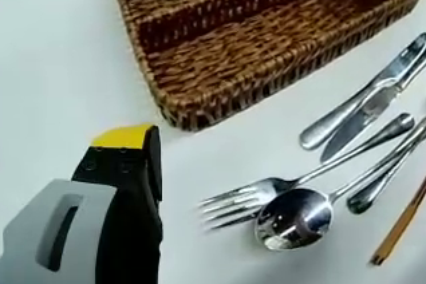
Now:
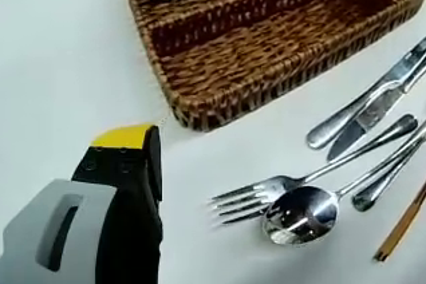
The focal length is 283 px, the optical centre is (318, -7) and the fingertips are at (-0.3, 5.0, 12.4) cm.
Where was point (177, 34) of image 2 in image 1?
[166, 29]
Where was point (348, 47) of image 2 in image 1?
[343, 43]
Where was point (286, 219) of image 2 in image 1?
[278, 224]
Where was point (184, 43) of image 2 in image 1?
[173, 39]
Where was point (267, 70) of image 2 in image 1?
[258, 67]
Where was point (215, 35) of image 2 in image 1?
[204, 30]
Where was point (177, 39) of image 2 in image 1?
[166, 35]
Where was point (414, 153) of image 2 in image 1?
[411, 153]
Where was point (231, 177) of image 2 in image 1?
[221, 179]
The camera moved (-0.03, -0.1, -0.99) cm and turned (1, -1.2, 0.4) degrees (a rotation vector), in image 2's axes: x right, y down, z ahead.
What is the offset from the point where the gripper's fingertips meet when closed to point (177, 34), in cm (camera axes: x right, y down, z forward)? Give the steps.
Same point in image 1: (166, 29)
Lens distortion: too large to triangulate
Estimated depth ~ 22.7 cm
Right of the camera ~ -12.5 cm
Down from the camera ~ 3.6 cm
From the fingertips = (right, down, depth) - fingertips = (-12.5, 3.6, 22.7) - (-0.3, 5.0, 12.4) = (-12.2, -1.4, 10.3) cm
Is that point where the fingertips would close? no
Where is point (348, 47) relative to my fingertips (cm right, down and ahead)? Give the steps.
Same point in image 1: (343, 43)
Lens distortion: small
Corrected for the turn = (343, 43) rotated by (-1, 1.2, -0.4) degrees = (349, 48)
Parallax in x = 349 - 348 = 1 px, too small to triangulate
Estimated depth ~ 28.1 cm
Right of the camera = (x - centre x) * depth / focal length = (348 - 318) * 28.1 / 283 = 3.0 cm
Down from the camera = (y - centre y) * depth / focal length = (47 - (-7)) * 28.1 / 283 = 5.4 cm
From the fingertips = (right, down, depth) - fingertips = (3.0, 5.4, 28.1) - (-0.3, 5.0, 12.4) = (3.3, 0.4, 15.7) cm
Is that point where the fingertips would close? no
